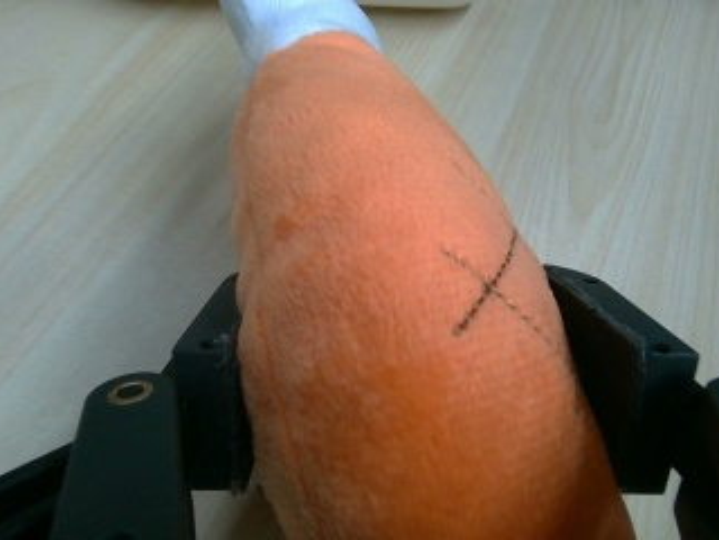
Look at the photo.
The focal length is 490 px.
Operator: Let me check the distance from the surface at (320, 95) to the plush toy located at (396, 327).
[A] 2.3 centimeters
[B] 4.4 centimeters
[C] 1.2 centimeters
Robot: [B]
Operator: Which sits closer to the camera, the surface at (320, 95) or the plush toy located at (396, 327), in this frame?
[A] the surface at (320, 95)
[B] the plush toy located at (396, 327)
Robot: [B]
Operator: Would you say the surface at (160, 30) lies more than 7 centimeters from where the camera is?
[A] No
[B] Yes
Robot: [B]
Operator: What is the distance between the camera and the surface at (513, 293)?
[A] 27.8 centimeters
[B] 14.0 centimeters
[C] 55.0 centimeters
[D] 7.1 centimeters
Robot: [D]
